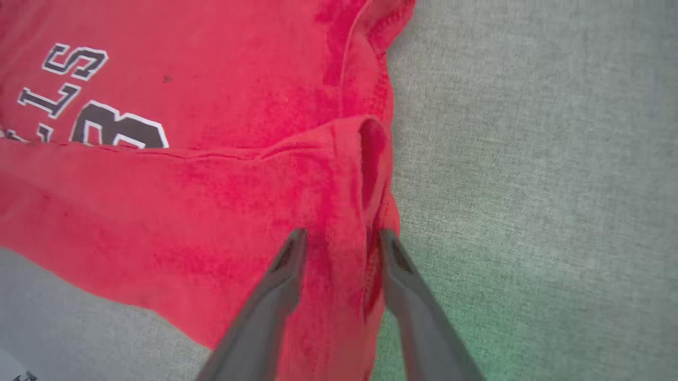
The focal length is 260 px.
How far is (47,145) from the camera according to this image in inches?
6.25

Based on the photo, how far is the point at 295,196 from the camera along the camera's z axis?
4.56 inches

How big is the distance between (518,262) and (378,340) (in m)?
0.066

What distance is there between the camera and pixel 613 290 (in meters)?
0.095

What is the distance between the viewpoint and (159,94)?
0.491ft

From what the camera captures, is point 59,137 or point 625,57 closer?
point 625,57

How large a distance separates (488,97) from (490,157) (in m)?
0.029

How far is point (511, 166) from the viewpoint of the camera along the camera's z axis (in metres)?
0.110

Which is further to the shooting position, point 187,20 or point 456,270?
point 187,20

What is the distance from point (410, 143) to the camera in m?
0.120

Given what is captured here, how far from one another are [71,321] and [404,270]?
20.7 cm

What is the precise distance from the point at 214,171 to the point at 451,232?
0.114 meters

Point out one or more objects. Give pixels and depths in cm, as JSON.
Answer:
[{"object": "garment", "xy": [211, 211], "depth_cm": 12.9}]

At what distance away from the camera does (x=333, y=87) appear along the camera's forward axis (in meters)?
0.125

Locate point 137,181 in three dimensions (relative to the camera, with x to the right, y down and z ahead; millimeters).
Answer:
(-109, -4, 139)

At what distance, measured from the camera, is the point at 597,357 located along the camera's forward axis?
0.092 meters

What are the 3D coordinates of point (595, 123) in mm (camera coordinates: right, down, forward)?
(109, -28, 107)
